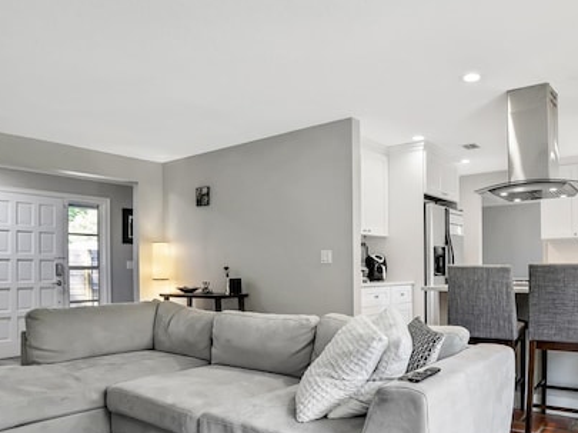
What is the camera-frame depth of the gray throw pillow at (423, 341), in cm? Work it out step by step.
Edges: (417, 316), (416, 370)
Physical span across the line of sight ≈ 23.2 cm
Span in pixels = sqrt((417 - 416)^2 + (370 - 316)^2) = 54 px
Focal length ≈ 480 px
Depth = focal length * physical span / span in pixels = 480 * 23.2 / 54 = 206.2 cm
